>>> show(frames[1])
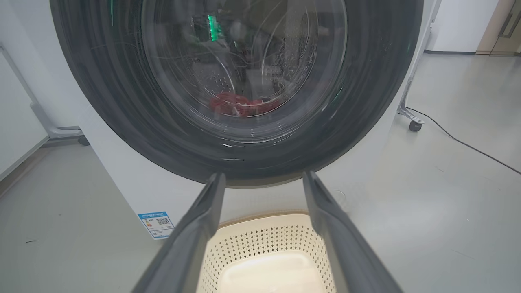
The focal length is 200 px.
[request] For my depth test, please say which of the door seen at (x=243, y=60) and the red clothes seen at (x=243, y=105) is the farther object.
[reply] The red clothes is the more distant one.
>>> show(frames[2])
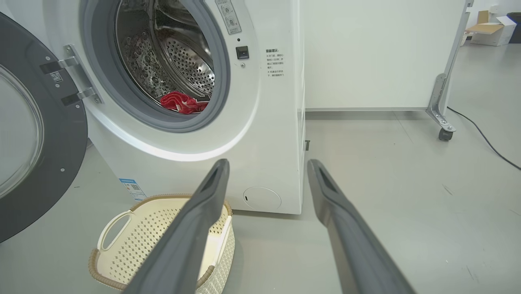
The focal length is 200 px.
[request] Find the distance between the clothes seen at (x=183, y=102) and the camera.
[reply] 50.8 cm from the camera.
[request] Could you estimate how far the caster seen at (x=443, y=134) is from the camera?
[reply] Maybe 75.5 cm.
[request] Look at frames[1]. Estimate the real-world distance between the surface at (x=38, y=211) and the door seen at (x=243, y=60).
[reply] About 80.1 cm.
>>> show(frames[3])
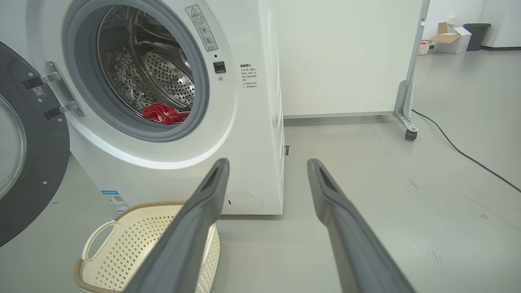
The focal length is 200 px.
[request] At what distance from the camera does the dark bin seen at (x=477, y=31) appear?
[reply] Roughly 187.5 cm.
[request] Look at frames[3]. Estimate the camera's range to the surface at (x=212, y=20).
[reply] Its depth is about 33.5 cm.
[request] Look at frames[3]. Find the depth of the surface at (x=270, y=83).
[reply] Roughly 39.8 cm from the viewpoint.
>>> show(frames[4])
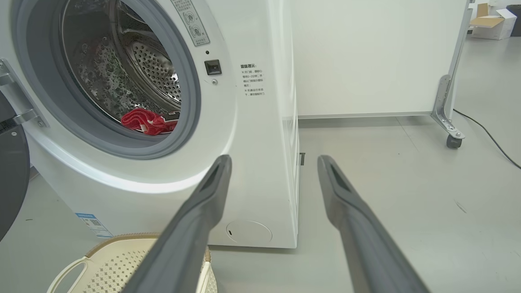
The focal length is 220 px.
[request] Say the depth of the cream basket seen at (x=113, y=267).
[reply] Looks like 47.2 cm.
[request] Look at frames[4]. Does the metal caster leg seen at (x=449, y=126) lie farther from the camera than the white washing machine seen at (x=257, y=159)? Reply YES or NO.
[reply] YES.
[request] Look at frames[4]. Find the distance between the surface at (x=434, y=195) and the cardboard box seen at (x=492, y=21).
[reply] Roughly 222.3 cm in a straight line.
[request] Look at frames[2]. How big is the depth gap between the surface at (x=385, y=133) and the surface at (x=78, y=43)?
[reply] Estimated 45.8 cm.
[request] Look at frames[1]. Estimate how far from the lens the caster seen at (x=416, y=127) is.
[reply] That's 91.8 cm.
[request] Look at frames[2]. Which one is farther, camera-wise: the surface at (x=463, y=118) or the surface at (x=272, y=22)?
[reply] The surface at (x=463, y=118).
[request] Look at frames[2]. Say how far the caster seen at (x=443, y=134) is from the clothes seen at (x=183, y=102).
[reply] approx 94.6 cm
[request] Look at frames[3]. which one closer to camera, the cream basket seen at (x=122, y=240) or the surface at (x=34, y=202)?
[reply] The surface at (x=34, y=202) is closer to the camera.
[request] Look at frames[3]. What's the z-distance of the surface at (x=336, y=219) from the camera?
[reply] Looks like 7.0 cm.
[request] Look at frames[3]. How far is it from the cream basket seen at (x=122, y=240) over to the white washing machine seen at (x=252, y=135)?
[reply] Around 42.3 cm, point to point.
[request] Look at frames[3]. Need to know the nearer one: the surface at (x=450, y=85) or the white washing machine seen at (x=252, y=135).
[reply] The white washing machine seen at (x=252, y=135) is nearer the lens.
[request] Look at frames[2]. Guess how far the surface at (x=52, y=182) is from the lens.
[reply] 38.6 cm from the camera.
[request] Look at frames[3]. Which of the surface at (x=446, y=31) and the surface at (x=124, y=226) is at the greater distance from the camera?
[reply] Probably the surface at (x=446, y=31).
